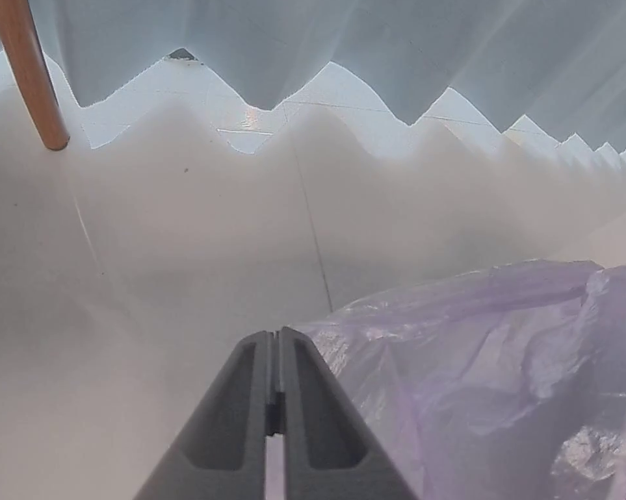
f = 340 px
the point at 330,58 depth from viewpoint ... 0.371 m
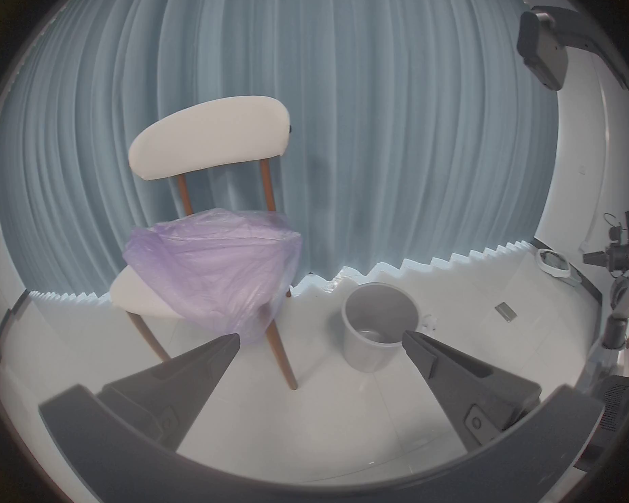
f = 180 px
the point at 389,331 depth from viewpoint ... 0.599 m
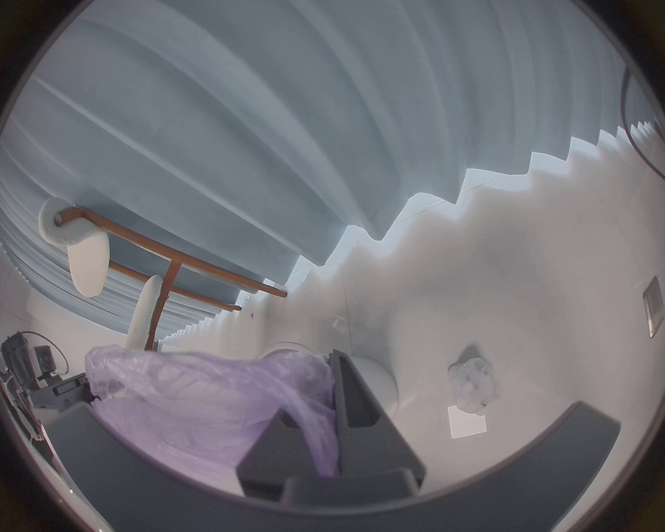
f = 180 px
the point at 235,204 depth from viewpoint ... 0.334 m
